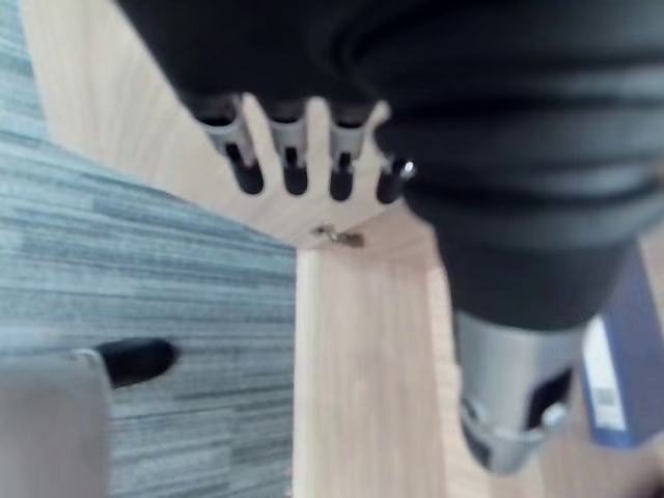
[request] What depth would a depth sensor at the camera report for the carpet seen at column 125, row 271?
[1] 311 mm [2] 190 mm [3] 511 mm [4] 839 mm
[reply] 3
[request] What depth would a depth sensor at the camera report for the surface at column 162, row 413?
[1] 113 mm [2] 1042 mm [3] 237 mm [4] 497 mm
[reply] 4
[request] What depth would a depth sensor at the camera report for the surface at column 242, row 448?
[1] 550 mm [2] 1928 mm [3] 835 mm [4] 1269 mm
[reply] 1
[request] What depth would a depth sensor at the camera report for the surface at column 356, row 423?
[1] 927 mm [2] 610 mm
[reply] 2
